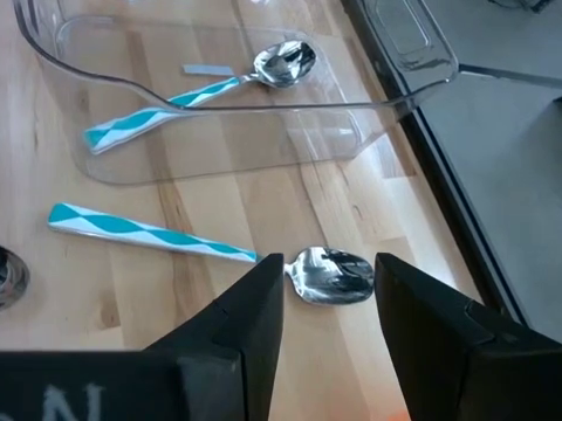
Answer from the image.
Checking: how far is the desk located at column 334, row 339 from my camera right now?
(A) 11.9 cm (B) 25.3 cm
B
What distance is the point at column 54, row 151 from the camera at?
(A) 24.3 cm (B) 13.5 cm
A
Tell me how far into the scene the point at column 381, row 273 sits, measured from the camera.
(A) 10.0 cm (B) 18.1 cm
A
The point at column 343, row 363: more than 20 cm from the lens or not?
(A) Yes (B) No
A
